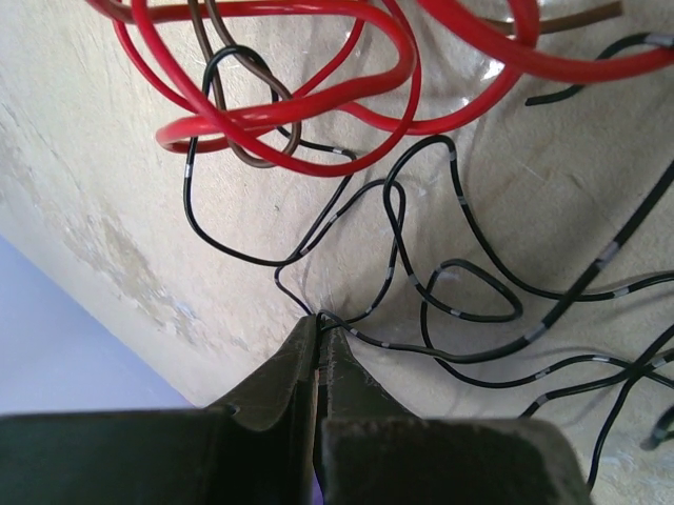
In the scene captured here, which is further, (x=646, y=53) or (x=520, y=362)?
(x=520, y=362)

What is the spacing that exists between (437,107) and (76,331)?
18.74 inches

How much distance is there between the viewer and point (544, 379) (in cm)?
10.9

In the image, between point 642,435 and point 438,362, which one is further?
point 438,362

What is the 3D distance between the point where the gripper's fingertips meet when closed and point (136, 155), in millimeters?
103

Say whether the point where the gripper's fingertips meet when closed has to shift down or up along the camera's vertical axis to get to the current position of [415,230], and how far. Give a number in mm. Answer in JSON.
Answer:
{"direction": "up", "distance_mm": 31}

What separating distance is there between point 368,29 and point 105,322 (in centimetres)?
36.8

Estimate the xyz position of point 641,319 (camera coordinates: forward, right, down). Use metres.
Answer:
(0.084, 0.062, 0.013)

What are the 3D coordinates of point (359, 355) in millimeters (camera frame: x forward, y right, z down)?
(154, 6, 37)

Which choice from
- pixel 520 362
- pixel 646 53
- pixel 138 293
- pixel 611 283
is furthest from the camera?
pixel 138 293

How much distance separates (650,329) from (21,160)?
32.2 cm

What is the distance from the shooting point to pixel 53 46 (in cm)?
15.7

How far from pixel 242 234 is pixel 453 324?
83 millimetres

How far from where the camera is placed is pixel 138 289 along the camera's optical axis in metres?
0.260

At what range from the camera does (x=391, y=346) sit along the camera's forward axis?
139mm

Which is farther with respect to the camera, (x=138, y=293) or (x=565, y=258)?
(x=138, y=293)

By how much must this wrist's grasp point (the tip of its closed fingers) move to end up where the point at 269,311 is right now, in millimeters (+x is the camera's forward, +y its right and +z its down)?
(29, -24, 0)

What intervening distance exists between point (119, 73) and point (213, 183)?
50 mm

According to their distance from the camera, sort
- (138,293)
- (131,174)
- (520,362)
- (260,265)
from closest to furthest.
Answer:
(520,362)
(260,265)
(131,174)
(138,293)

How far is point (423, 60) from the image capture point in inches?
3.18

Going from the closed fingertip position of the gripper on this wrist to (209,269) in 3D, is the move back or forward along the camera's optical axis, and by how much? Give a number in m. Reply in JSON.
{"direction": "forward", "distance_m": 0.039}

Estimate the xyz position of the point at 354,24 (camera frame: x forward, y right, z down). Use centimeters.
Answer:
(8.3, 0.2, -4.7)

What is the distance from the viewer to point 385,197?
10.6cm

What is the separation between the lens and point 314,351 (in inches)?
4.20

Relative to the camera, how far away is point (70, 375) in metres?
0.404

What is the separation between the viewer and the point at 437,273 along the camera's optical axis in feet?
0.361

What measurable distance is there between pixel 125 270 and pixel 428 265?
21.4cm
